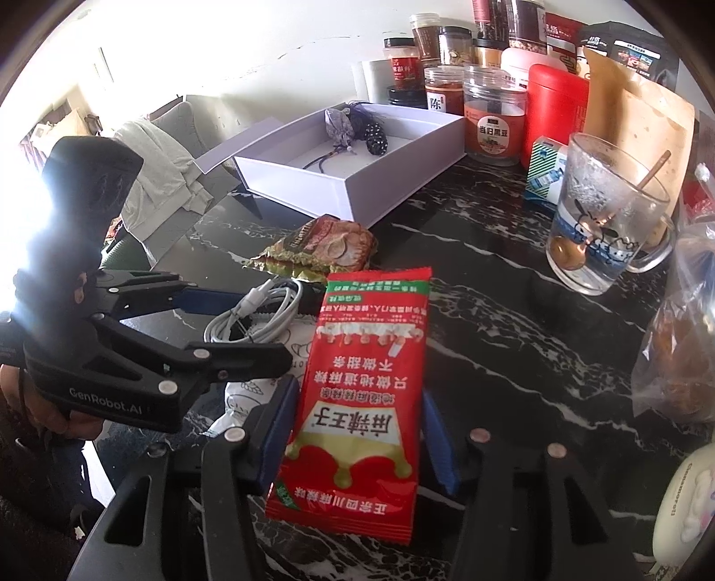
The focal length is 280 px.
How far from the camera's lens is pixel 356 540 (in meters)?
0.115

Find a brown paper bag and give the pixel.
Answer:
[634, 107]

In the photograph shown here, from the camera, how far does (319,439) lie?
100mm

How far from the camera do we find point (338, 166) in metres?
0.340

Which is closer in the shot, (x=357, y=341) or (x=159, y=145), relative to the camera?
(x=357, y=341)

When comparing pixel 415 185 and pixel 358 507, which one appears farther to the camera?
pixel 415 185

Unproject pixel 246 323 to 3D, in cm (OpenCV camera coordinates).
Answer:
(-7.0, 0.9, 16.6)

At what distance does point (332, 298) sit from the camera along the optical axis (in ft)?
0.460

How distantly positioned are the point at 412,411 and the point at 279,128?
42.3 centimetres

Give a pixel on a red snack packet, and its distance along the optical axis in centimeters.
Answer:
(357, 393), 10.9 centimeters

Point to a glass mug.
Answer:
[607, 214]

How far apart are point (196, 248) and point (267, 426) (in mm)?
300

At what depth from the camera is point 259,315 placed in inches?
6.68

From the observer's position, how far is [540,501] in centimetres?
4.9

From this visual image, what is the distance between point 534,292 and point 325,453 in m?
0.190

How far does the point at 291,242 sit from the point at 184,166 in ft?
2.973

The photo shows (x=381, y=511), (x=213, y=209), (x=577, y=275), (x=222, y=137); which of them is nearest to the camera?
(x=381, y=511)

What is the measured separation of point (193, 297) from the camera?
154 millimetres

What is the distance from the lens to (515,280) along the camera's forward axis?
194mm

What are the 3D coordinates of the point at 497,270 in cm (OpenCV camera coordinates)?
(11.6, -3.2, 20.3)
